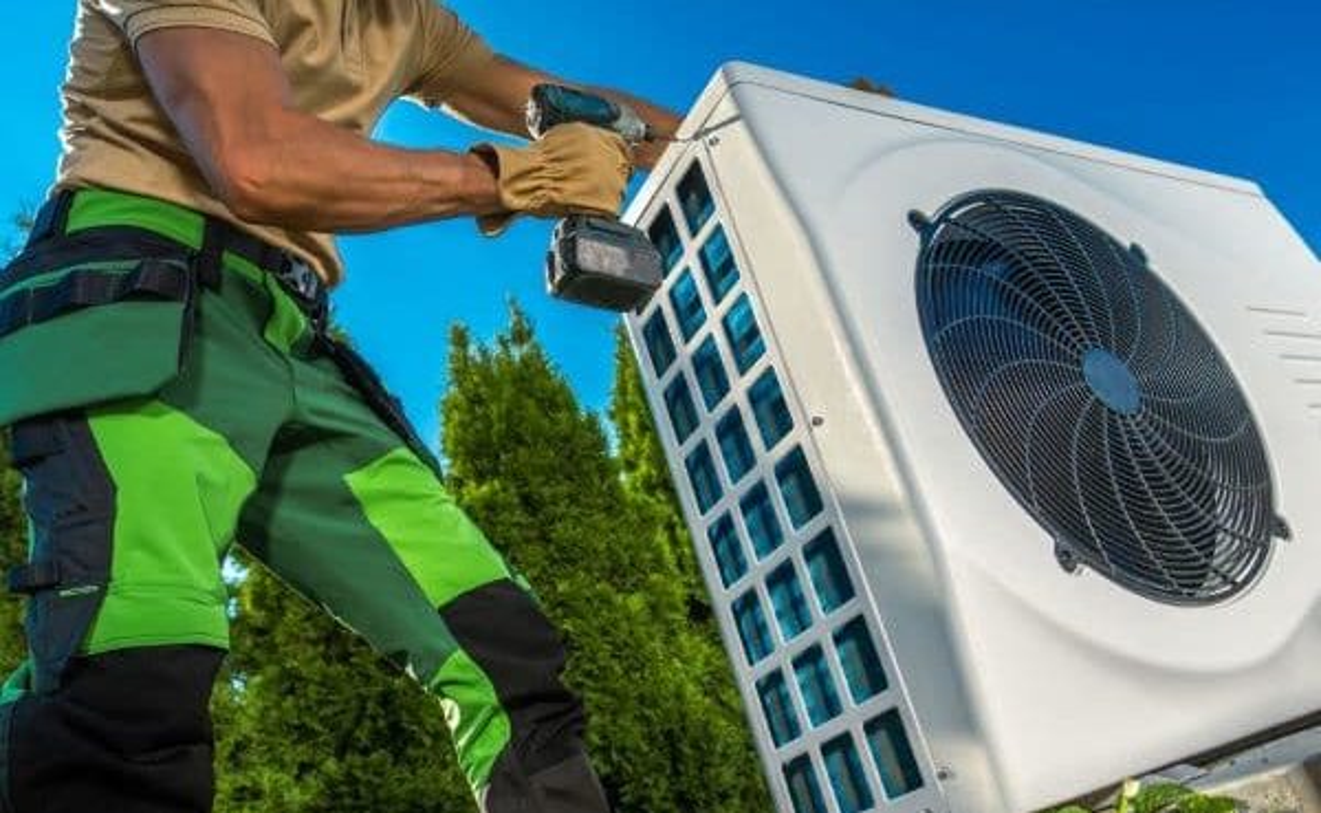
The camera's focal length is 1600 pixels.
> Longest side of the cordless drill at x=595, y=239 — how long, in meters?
That's around 0.197m.
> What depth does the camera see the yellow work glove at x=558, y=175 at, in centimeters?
Depth: 138.1cm.
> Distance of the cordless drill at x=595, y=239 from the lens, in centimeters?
139.0cm.
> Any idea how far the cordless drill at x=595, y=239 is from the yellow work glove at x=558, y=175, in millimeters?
Roughly 63mm in a straight line.
